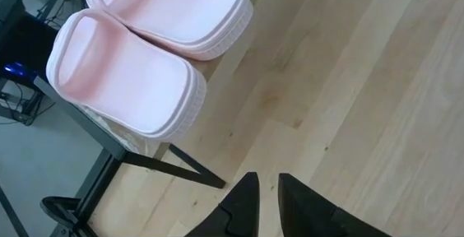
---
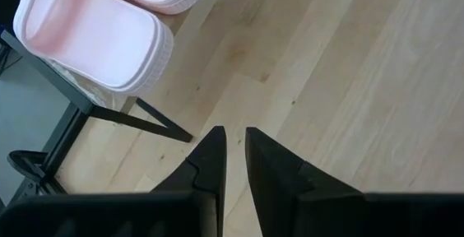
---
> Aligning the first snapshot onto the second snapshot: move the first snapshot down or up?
Up
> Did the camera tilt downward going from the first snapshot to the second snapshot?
Yes
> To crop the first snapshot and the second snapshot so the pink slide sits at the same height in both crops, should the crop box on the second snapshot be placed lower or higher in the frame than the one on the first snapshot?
Higher
